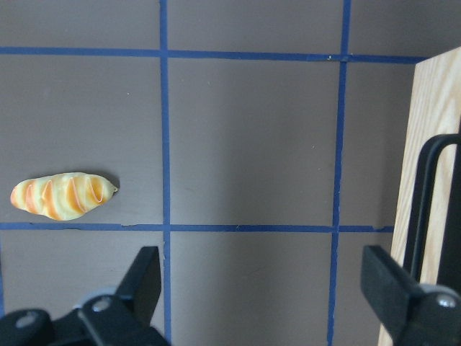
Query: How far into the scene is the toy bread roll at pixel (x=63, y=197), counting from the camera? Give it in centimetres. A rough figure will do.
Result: 42 centimetres
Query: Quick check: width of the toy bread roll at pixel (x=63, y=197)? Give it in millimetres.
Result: 60 millimetres
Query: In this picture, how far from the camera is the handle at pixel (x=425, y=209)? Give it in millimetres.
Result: 236 millimetres
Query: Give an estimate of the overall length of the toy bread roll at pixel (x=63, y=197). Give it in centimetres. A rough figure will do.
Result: 13 centimetres
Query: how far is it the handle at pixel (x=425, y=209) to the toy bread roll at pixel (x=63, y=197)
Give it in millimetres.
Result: 396 millimetres
